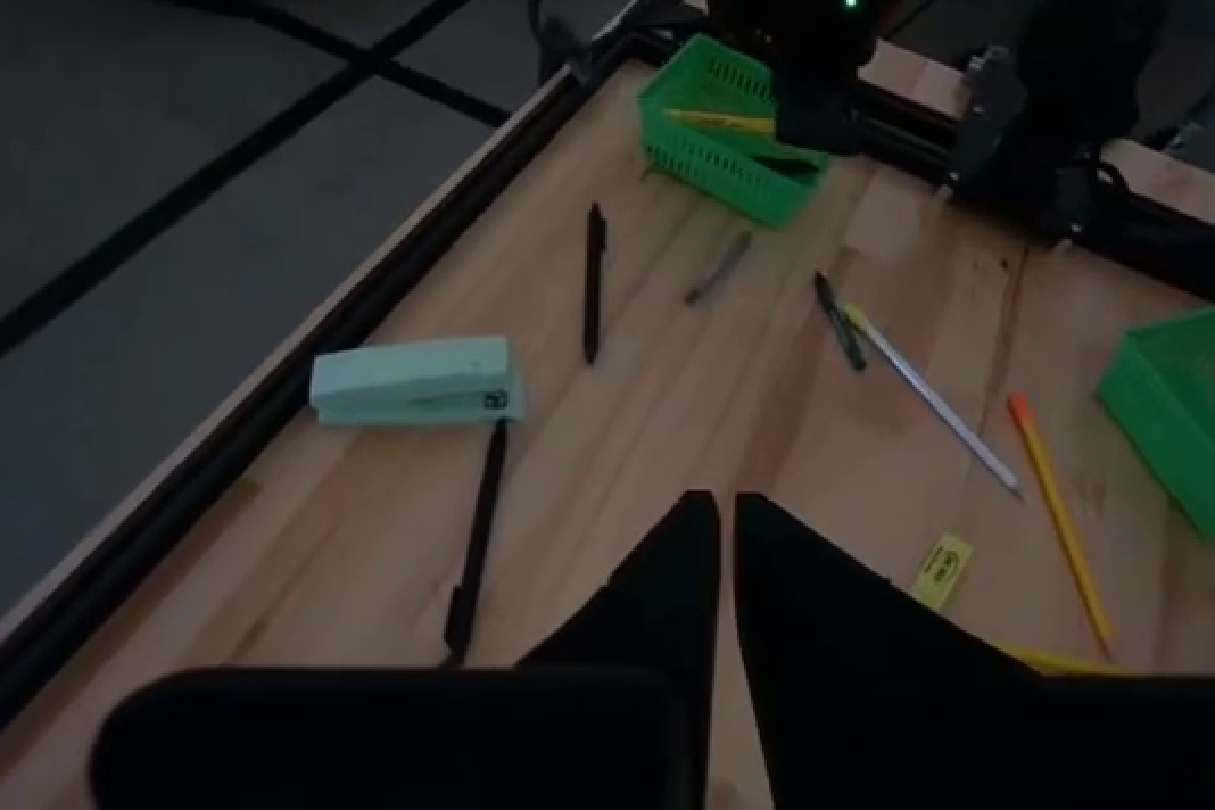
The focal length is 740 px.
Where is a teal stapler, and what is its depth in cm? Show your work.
Pixel: (440, 381)
Endpoints: (309, 393), (520, 377)
Apparent span = sqrt((520 - 309)^2 + (393 - 377)^2) = 212 px
Actual span ≈ 11.6 cm
Distance = focal length * actual span / apparent span = 740 * 11.6 / 212 = 40.5 cm
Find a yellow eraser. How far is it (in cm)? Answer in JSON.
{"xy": [949, 556], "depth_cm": 44.6}
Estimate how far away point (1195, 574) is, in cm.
47.1
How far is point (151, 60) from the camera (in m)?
1.786
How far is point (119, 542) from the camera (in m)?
0.372
